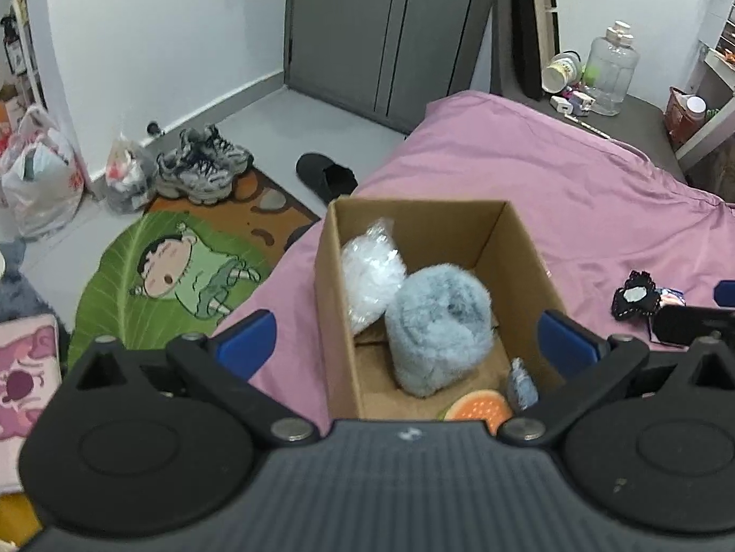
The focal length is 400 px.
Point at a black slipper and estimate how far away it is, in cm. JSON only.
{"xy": [328, 178], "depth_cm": 111.1}
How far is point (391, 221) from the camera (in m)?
0.327
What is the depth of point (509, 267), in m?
0.344
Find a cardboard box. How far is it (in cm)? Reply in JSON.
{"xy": [485, 239], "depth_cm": 37.7}
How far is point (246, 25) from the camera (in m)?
1.260
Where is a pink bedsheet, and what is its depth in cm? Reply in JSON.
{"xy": [601, 212], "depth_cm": 50.7}
